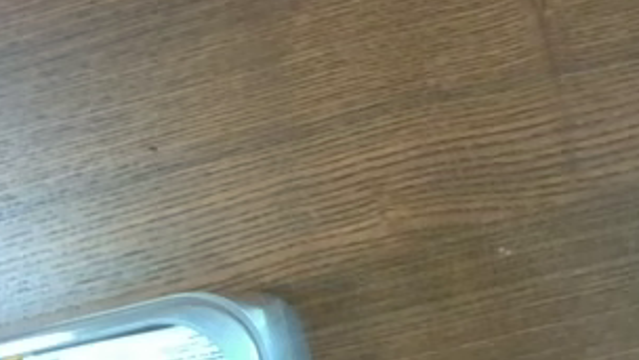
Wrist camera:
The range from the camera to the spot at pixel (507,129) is 25 centimetres.
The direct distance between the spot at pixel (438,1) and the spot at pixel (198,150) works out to 11 centimetres.
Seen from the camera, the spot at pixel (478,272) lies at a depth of 25 centimetres.
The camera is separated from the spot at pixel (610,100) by 25 centimetres.
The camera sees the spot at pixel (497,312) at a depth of 25 centimetres.
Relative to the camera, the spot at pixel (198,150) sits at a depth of 27 centimetres.
